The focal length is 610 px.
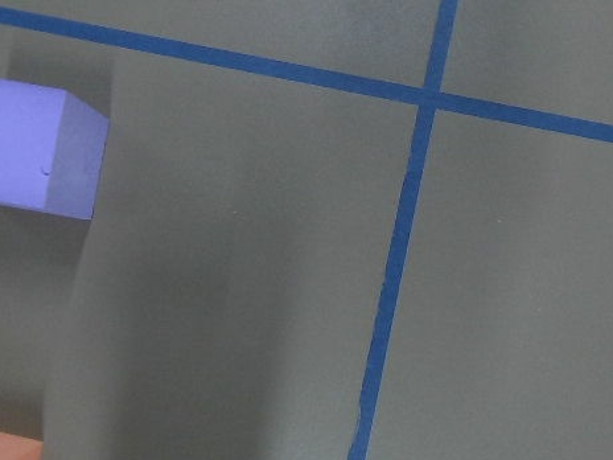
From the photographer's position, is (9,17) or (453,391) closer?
(453,391)

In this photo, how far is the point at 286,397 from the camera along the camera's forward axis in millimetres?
349

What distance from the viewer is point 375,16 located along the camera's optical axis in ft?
1.187

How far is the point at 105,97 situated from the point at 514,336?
0.277m

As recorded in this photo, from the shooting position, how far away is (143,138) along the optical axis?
1.188 feet

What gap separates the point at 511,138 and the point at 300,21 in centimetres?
14.2

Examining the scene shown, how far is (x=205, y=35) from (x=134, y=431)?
0.772ft

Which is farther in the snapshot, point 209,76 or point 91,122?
point 209,76

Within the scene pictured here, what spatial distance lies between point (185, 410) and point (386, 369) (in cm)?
11.8

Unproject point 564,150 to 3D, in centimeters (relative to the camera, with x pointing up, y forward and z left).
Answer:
(4.6, 35.2, -15.0)

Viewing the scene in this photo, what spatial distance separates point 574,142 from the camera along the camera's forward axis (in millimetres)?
352

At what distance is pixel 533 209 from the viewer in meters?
0.351

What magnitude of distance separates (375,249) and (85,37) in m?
0.213

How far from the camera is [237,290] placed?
35.4 centimetres

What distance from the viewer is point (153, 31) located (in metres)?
0.366

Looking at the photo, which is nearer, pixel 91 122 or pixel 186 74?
pixel 91 122

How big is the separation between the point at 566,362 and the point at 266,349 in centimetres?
17.2

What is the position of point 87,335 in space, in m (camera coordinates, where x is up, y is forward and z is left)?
(-0.061, 0.355, 0.127)

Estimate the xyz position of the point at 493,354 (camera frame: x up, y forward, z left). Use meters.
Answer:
(-0.072, 0.346, -0.107)

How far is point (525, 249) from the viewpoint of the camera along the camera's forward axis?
34.9 centimetres

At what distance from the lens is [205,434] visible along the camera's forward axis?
0.349 meters
